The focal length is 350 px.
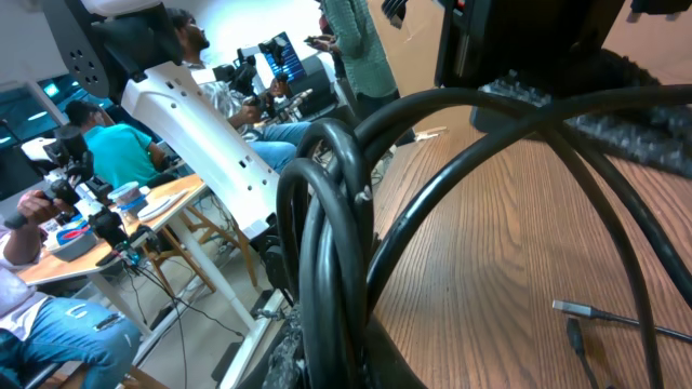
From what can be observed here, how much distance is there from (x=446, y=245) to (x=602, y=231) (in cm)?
18.0

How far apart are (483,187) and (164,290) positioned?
100.54 inches

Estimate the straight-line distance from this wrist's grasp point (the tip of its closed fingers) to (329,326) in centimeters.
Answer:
2.9

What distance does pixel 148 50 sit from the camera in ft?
1.126

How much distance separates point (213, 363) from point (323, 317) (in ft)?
6.604

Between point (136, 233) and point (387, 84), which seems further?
point (387, 84)

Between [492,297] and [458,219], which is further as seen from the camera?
[458,219]

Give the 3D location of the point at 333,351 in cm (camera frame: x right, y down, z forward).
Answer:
(-0.2, 3.1, 6.7)

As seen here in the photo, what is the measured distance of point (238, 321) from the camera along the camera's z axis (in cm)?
200.8

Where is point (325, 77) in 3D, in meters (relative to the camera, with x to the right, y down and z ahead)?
(-0.181, -1.208, 3.668)

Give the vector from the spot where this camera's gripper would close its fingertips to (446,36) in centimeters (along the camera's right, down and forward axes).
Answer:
(4.1, -9.8, 4.6)

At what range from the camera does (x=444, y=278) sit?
43.5 centimetres

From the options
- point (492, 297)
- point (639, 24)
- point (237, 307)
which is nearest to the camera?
point (492, 297)

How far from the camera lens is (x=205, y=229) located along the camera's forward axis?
10.044ft

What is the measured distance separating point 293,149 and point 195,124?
1487 mm

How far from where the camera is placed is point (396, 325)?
0.403m

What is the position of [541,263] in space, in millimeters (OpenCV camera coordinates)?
(220, 78, 389)

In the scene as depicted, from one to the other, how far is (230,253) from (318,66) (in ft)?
6.750

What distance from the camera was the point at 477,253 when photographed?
1.467 ft

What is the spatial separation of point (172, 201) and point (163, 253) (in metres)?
1.455

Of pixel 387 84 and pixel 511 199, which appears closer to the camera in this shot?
pixel 511 199

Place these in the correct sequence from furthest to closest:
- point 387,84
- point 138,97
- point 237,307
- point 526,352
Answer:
point 387,84, point 237,307, point 138,97, point 526,352

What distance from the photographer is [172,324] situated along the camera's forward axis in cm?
228.8

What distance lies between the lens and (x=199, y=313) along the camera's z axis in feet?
7.451

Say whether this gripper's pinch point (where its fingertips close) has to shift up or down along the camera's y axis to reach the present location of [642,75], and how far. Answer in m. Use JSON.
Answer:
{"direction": "up", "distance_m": 0.080}

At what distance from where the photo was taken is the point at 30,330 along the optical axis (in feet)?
3.235

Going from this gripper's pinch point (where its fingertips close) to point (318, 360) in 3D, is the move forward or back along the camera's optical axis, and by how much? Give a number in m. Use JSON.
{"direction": "back", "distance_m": 0.030}
